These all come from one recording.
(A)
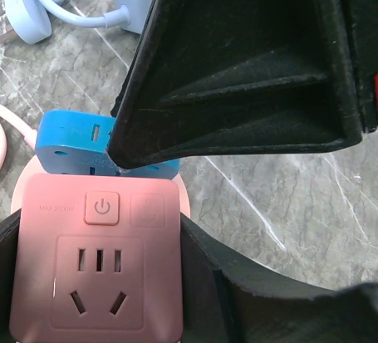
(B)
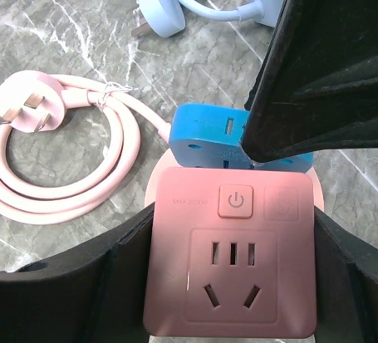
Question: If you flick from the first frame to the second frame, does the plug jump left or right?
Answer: right

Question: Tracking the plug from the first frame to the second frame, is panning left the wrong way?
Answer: yes

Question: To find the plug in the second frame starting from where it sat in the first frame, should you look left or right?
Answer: right

